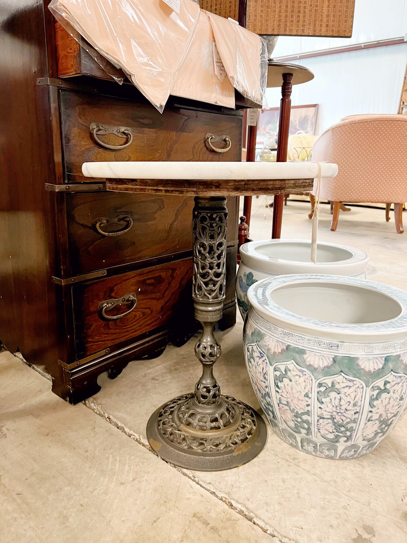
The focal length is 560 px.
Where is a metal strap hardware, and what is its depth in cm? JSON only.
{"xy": [79, 278], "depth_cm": 111.2}
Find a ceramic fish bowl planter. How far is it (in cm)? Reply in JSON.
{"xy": [293, 262], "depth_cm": 132.0}
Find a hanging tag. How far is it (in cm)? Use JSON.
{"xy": [218, 64], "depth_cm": 120.7}
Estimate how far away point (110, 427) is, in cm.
110.7
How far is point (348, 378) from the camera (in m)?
0.94
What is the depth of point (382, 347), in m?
0.94
